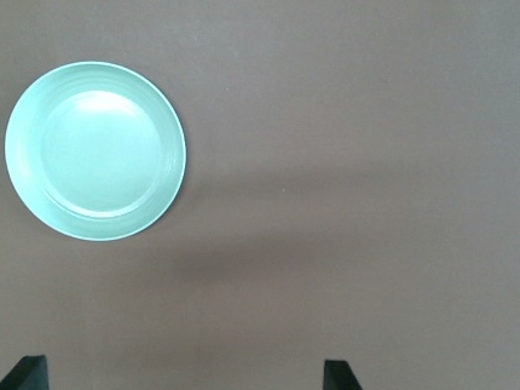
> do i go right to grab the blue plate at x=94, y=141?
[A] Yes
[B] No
B
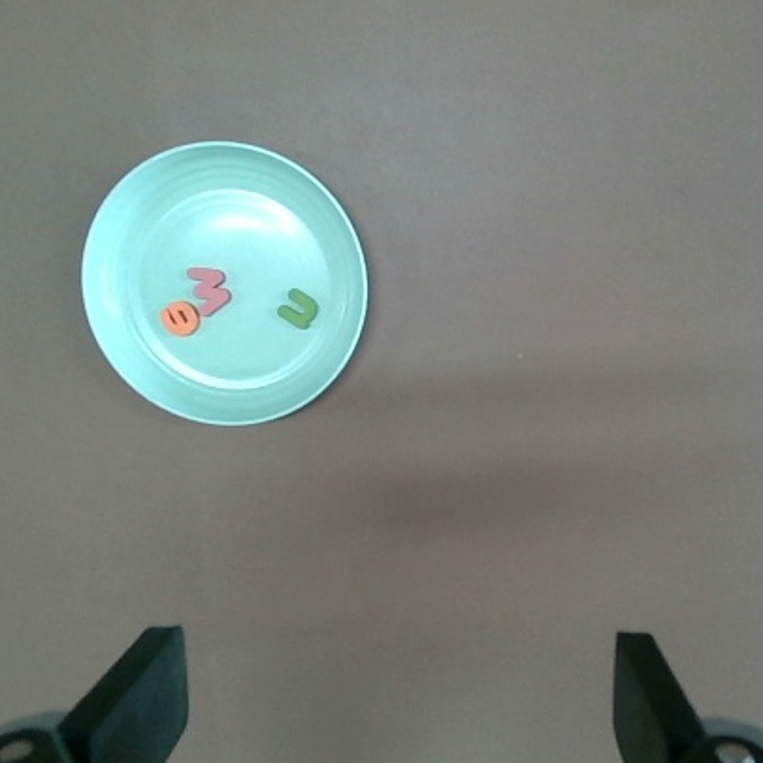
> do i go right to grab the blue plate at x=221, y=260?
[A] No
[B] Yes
A
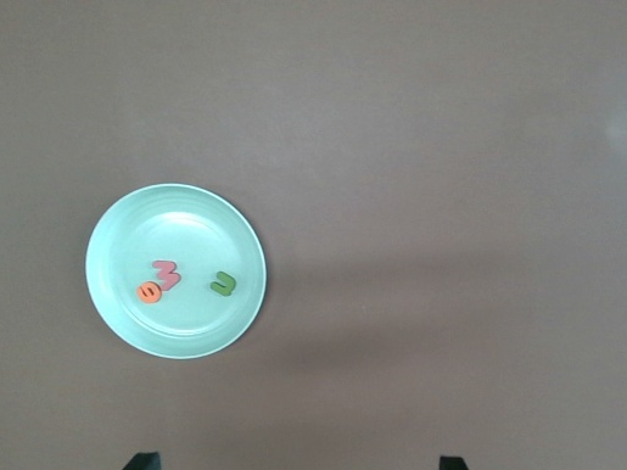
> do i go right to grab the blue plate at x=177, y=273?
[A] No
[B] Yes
A
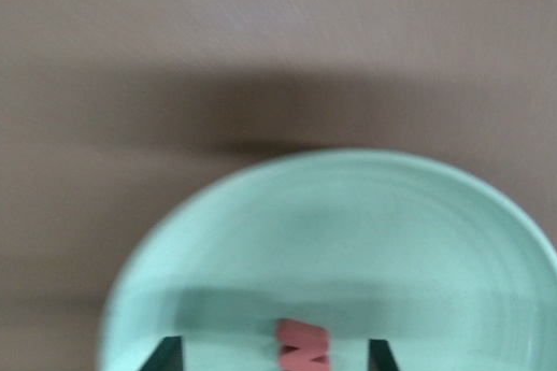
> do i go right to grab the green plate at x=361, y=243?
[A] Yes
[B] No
A
